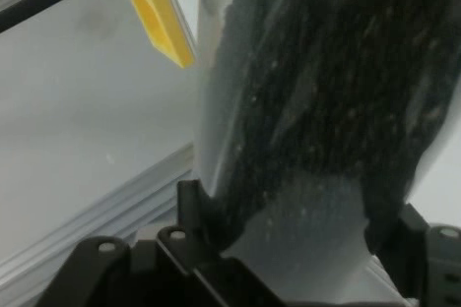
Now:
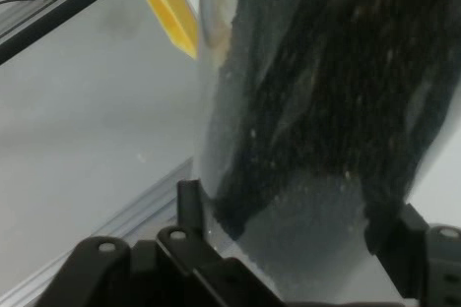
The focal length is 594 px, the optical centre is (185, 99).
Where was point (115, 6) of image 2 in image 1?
[95, 5]
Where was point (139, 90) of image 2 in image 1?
[113, 90]
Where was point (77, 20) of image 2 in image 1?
[54, 16]
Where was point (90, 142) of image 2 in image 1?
[58, 138]
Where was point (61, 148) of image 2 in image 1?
[28, 142]
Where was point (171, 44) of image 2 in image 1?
[149, 47]
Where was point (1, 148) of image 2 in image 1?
out of view
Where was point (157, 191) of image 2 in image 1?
[125, 191]
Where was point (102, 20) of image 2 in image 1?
[81, 18]
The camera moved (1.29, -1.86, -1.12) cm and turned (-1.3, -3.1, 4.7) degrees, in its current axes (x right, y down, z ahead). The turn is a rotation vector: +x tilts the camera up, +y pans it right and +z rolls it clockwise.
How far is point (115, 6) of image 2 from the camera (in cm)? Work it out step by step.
Same point in image 1: (95, 5)
Lens distortion: small
With the camera's turn undone = (95, 5) rotated by (1.3, 3.1, -4.7) degrees = (119, -2)
Shift in y = -2 − 6 = -8 px, too small to triangulate
Estimated depth ≈ 166.8 cm
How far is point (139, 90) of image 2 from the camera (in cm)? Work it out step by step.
Same point in image 1: (113, 90)
Lens distortion: small
With the camera's turn undone = (113, 90) rotated by (1.3, 3.1, -4.7) degrees = (144, 81)
Shift in y = 81 − 90 = -9 px, too small to triangulate
Estimated depth ≈ 132.6 cm
